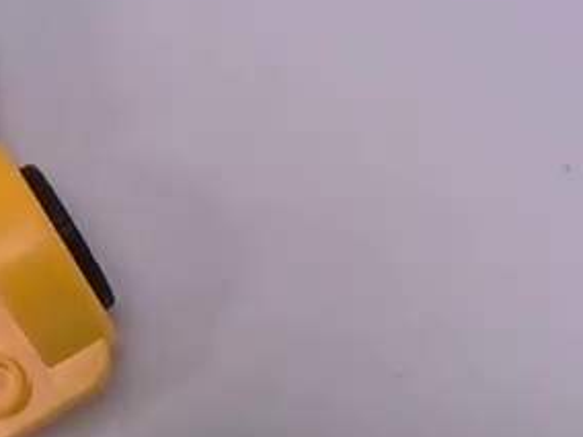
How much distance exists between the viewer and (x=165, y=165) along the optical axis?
0.486ft

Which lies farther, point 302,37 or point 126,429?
point 302,37

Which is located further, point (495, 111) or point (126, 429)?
point (495, 111)

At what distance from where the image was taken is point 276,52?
158 millimetres

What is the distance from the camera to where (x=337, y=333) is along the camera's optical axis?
0.472ft

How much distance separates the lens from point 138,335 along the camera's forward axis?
0.454ft

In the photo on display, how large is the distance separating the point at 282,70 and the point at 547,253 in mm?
60

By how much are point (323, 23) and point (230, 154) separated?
1.29 inches

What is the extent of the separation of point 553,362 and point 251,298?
0.056m

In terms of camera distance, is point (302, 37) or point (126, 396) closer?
point (126, 396)

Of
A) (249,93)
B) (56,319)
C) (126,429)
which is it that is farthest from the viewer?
(249,93)

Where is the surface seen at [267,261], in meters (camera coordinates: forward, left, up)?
(0.146, 0.004, -0.008)

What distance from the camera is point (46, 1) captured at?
0.154 m

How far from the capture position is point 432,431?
0.463 feet

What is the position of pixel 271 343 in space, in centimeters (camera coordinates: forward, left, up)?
(14.1, 0.4, -2.2)

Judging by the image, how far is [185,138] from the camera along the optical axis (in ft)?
0.492

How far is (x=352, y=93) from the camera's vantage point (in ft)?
0.517

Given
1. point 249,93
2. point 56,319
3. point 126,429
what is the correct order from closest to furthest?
point 56,319 → point 126,429 → point 249,93

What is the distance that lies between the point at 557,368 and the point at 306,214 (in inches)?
2.10

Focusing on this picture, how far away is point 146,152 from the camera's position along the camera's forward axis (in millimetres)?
148

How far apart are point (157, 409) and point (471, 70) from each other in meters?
0.088

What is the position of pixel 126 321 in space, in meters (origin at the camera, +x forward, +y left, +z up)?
(0.139, 0.029, -0.018)
